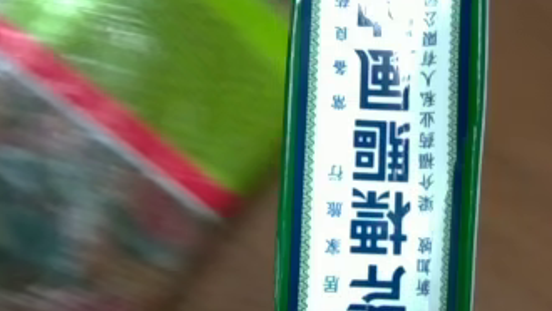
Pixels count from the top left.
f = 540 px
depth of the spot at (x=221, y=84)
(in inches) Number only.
6.5
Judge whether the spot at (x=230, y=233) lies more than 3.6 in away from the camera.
Yep.
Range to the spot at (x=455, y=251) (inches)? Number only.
2.8
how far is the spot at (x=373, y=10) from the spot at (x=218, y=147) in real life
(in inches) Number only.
3.6
